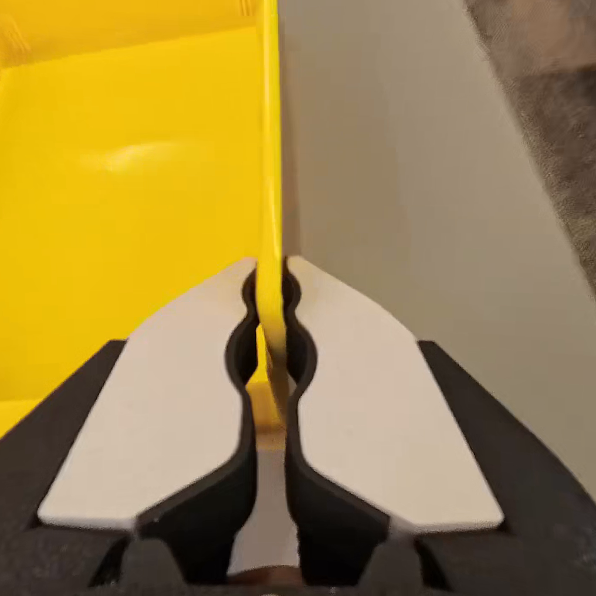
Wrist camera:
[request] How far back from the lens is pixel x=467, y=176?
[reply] 22.8 centimetres
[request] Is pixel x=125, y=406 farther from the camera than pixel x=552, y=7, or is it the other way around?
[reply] pixel x=552, y=7
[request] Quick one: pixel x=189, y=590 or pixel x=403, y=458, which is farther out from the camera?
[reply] pixel x=403, y=458
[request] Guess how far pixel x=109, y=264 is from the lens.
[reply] 22.6 centimetres
